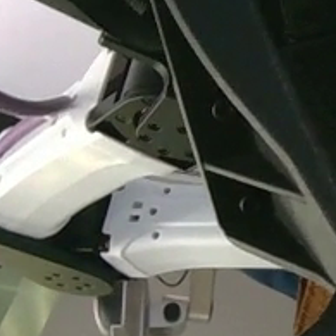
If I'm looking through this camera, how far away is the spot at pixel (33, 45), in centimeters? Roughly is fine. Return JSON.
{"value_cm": 81}

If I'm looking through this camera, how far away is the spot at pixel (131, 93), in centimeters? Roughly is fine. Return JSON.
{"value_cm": 36}

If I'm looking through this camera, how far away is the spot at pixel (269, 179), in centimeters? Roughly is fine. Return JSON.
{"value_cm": 20}

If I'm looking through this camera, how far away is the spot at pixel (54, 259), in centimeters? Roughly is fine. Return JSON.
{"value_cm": 56}

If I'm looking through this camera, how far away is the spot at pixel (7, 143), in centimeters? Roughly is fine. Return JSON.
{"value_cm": 51}

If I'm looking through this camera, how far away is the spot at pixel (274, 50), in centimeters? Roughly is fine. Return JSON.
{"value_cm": 19}

